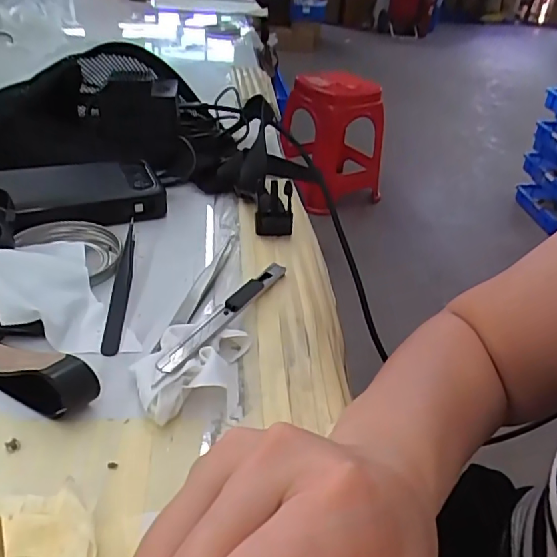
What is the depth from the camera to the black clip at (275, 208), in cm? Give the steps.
Edges: (273, 179), (273, 236)
Actual size parallel to the image plane ≈ 4.5 cm
Apparent size = 236 − 179 = 57 px
Focal length ≈ 510 px
Distance = focal length × actual size ÷ apparent size = 510 × 4.5 ÷ 57 = 40.3 cm
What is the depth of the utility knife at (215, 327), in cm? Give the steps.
Edges: (152, 386), (286, 267)
Actual size parallel to the image plane ≈ 11.0 cm
Apparent size = √((286 − 152)² + (386 − 267)²) = 179 px
Distance = focal length × actual size ÷ apparent size = 510 × 11.0 ÷ 179 = 31.3 cm
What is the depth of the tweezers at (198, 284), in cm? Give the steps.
Edges: (235, 233), (177, 324)
Actual size parallel to the image plane ≈ 7.6 cm
Apparent size = √((235 − 177)² + (324 − 233)²) = 108 px
Distance = focal length × actual size ÷ apparent size = 510 × 7.6 ÷ 108 = 35.9 cm
